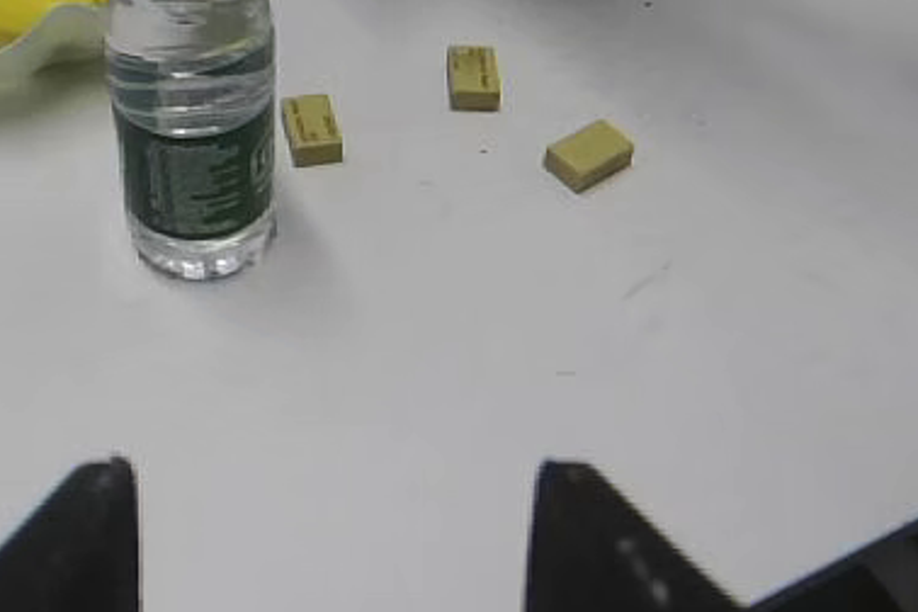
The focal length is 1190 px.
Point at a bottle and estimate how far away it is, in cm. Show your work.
Pixel: (188, 44)
Edge pixels: (108, 48), (273, 48)
Size in pixels = 273 − 108 = 165 px
Physical size ≈ 5.4 cm
Distance from the camera = focal length × physical size ÷ size in pixels = 1190 × 5.4 ÷ 165 = 38.9 cm
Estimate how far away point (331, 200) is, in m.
0.488
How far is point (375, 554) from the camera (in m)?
0.380
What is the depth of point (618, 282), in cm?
46.0
